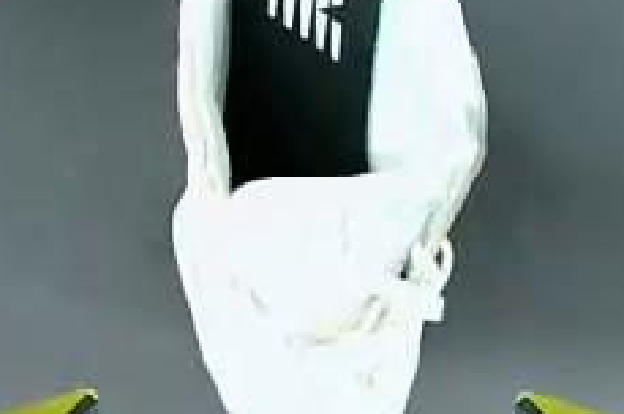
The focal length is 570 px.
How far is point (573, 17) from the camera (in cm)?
26.5
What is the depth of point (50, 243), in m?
0.261
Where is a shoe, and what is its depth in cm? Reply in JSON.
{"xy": [331, 93], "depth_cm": 22.1}
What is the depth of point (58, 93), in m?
0.247
